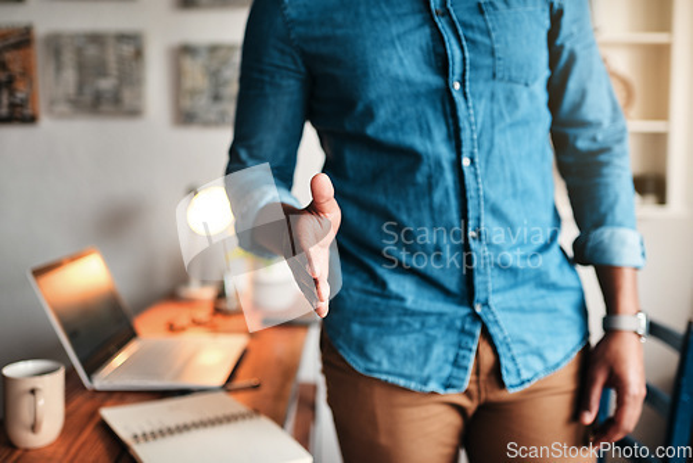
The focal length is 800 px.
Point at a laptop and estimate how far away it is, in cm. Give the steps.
Position in the image: (118, 340)
Edges: (29, 279), (221, 384)
Apparent size = sqrt((221 - 29)^2 + (384 - 279)^2) = 219 px
Actual size: about 40.3 cm
Depth = focal length * actual size / apparent size = 800 * 40.3 / 219 = 147.2 cm
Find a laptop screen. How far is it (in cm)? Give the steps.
Position in the image: (86, 307)
Edges: (63, 259), (110, 356)
Apparent size = sqrt((110 - 63)^2 + (356 - 259)^2) = 108 px
Actual size: about 20.0 cm
Depth = focal length * actual size / apparent size = 800 * 20.0 / 108 = 148.1 cm
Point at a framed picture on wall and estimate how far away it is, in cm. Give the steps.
Position in the image: (96, 74)
Edges: (49, 72), (143, 74)
Apparent size = sqrt((143 - 49)^2 + (74 - 72)^2) = 94 px
Actual size: about 25.1 cm
Depth = focal length * actual size / apparent size = 800 * 25.1 / 94 = 213.6 cm
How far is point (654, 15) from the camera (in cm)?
207.7
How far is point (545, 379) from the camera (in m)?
1.122
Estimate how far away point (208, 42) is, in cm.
211.0
